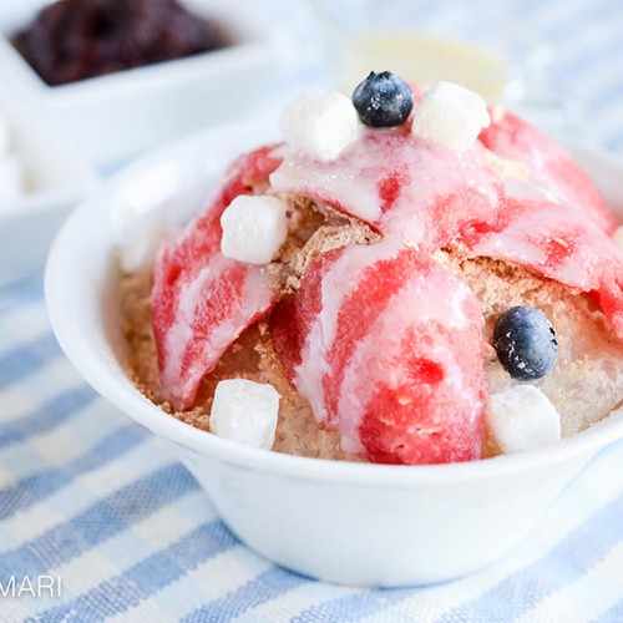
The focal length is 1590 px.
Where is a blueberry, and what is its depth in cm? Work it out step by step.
Position in the image: (525, 343)
Opposite edges: (513, 308), (537, 378)
Size in the image = √((537 − 513)² + (378 − 308)²) = 74 px
Actual size ≈ 1.4 cm
Depth = focal length × actual size / size in the image = 1590 × 1.4 / 74 = 30.1 cm
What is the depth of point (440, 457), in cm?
28.3
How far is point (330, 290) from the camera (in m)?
0.29
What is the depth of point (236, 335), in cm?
30.3
